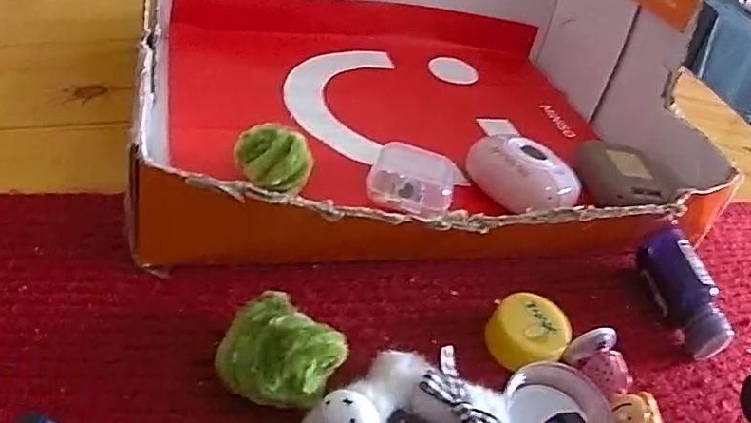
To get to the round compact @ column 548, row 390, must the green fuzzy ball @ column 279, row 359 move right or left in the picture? right
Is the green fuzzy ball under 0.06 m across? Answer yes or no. Yes
